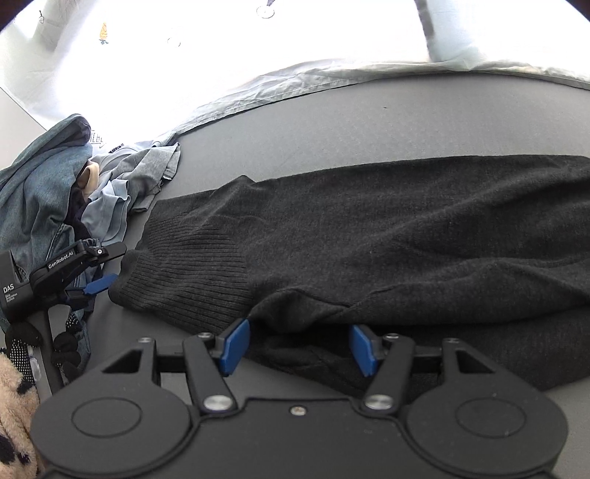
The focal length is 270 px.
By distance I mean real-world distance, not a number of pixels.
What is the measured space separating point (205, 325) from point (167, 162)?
357 millimetres

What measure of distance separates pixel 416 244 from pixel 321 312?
73 mm

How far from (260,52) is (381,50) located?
197 millimetres

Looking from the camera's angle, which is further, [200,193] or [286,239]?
[200,193]

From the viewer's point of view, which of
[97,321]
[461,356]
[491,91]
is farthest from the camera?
[97,321]

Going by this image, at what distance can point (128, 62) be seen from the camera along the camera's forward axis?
0.386 m

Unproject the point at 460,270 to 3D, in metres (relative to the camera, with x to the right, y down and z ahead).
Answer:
(0.092, 0.008, 0.140)

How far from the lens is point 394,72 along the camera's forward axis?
303 mm

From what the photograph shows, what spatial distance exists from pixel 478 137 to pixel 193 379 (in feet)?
0.939

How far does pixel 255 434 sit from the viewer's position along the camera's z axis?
4.6 cm

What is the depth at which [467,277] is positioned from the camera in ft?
0.430

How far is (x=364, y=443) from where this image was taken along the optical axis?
0.044 metres

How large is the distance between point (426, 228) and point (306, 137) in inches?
8.28

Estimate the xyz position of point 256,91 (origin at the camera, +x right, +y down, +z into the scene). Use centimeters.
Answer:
(-7.9, -29.4, 42.2)

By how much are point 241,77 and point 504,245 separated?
1.613 feet

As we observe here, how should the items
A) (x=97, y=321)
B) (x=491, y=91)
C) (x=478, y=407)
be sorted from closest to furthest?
(x=478, y=407) → (x=491, y=91) → (x=97, y=321)

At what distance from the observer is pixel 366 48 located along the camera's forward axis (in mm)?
306

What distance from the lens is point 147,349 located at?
0.077 metres

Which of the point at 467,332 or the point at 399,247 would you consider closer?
the point at 467,332

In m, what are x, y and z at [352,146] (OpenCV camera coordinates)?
(0.054, -0.115, 0.270)

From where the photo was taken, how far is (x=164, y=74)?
0.425m

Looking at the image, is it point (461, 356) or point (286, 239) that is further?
point (286, 239)

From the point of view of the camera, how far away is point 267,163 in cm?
31.9
